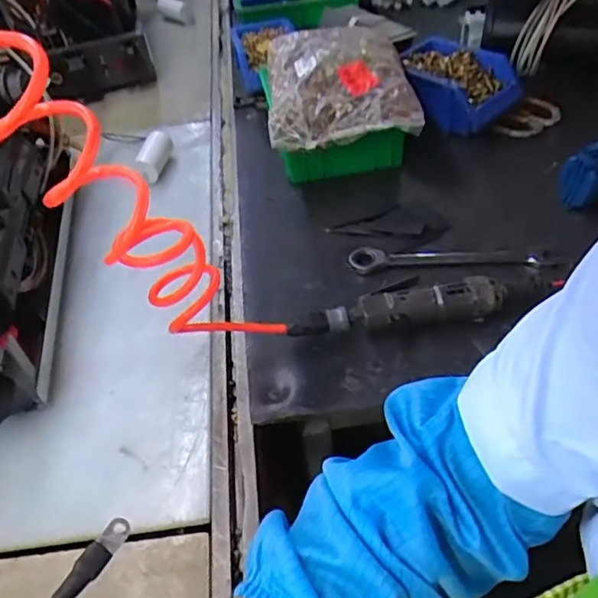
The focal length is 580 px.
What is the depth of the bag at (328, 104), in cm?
79.9
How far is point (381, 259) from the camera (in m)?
0.662
